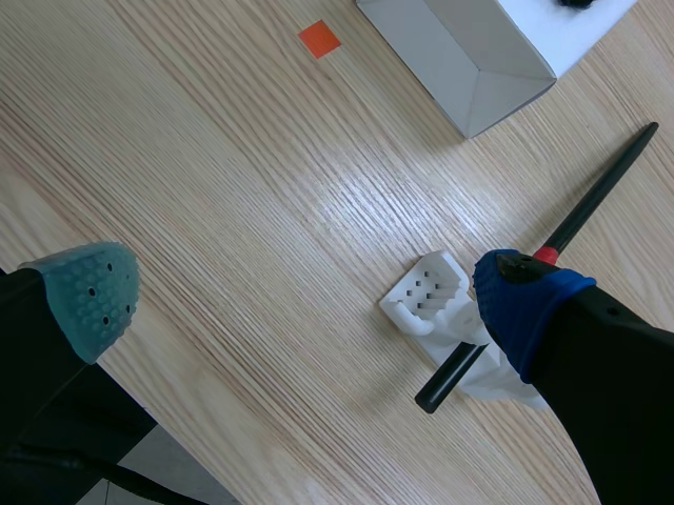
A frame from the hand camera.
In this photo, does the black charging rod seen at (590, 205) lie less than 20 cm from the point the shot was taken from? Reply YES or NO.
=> NO
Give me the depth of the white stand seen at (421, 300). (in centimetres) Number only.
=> 23.8
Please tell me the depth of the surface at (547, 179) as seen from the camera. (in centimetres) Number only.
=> 29.1
